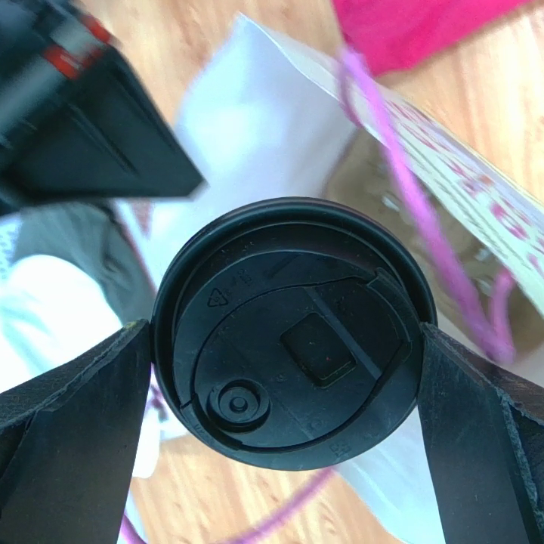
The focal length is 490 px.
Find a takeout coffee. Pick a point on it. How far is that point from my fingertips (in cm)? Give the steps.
Where the fingertips would meet: at (285, 339), depth: about 14.9 cm
Takeout coffee: at (297, 284), depth: about 13.0 cm
Forward = object depth - fingertip depth = 13.0 - 14.9 = -1.9 cm
Right of the fingertips: about 0.3 cm
Down from the fingertips: about -1.7 cm
Straight-line distance = sqrt(forward^2 + right^2 + down^2) = sqrt((-1.9)^2 + 0.3^2 + (-1.7)^2) = 2.6 cm
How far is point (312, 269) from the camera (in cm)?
12.8
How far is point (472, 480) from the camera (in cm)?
10.2
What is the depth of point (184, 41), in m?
0.509
